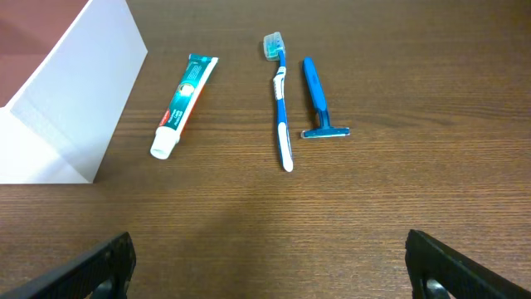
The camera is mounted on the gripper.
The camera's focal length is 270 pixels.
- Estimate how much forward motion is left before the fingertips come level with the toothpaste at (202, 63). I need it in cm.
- The toothpaste at (202, 63): 25.0 cm.
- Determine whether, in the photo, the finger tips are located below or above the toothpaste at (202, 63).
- In the photo, the finger tips are below the toothpaste at (202, 63).
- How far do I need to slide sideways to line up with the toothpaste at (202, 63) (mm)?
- 72 mm left, roughly.
